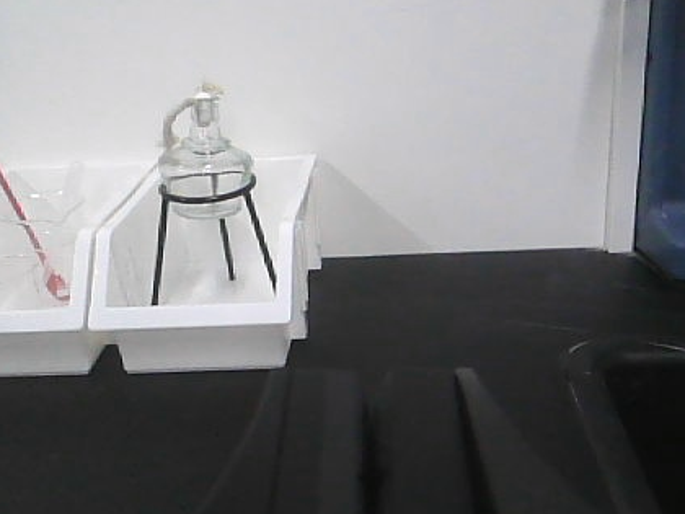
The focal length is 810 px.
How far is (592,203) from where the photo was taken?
2.634ft

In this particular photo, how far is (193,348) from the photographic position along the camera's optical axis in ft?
2.117

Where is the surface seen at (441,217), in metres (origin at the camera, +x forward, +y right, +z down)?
(0.821, 0.101, -0.040)

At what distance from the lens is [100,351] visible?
68.9cm

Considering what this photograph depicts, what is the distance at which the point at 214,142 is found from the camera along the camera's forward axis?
66.7 cm

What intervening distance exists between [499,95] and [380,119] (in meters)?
0.117

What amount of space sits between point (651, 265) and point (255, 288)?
1.247 feet

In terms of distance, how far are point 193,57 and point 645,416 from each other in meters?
0.511

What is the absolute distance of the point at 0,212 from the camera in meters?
0.760

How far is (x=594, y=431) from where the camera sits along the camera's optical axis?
1.809 feet

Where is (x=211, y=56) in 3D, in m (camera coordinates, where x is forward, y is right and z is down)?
(0.767, -0.125, -0.191)

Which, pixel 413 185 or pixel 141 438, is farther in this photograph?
pixel 413 185

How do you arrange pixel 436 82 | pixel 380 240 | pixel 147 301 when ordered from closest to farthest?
pixel 147 301, pixel 436 82, pixel 380 240

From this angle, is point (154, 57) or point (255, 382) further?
point (154, 57)

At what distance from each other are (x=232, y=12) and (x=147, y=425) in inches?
15.02

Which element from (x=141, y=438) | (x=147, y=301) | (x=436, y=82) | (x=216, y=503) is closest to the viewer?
(x=216, y=503)

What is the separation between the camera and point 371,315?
724 millimetres

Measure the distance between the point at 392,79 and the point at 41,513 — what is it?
18.52 inches

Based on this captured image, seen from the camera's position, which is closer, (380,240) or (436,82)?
(436,82)

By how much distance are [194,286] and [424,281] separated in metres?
0.223

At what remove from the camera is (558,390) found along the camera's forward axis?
597 mm

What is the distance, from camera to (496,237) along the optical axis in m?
0.825

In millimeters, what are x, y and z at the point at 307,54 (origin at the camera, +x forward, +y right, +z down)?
(760, -33, -192)
